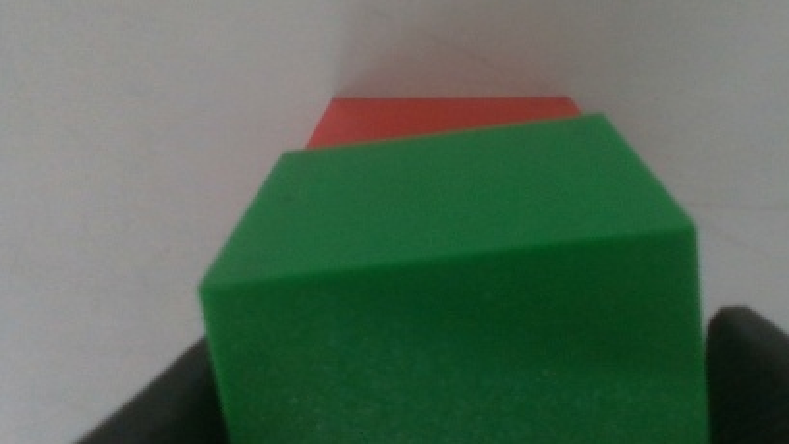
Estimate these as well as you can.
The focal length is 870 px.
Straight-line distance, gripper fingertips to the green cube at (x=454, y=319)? approximately 30 mm
